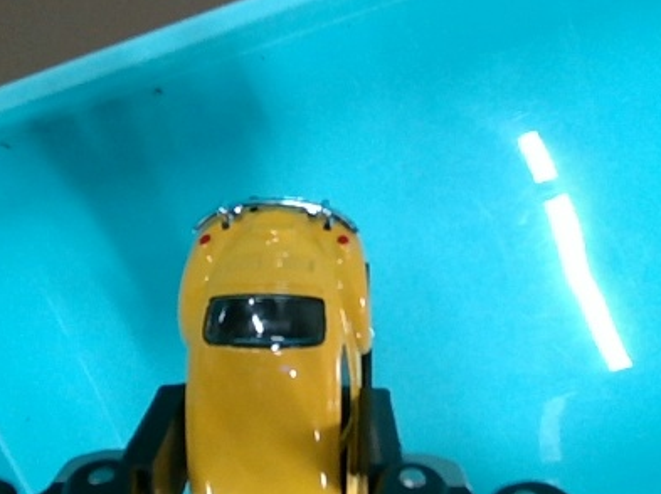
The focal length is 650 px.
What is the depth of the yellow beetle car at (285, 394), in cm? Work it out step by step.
Real size ≈ 3.9 cm
Opposite edges: (187, 394), (359, 394)
Size in pixels = 359 − 187 = 172 px
Depth = focal length × real size ÷ size in pixels = 650 × 3.9 ÷ 172 = 14.7 cm
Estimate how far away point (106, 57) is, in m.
0.170
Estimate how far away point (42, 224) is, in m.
0.229
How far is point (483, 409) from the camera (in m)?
0.250
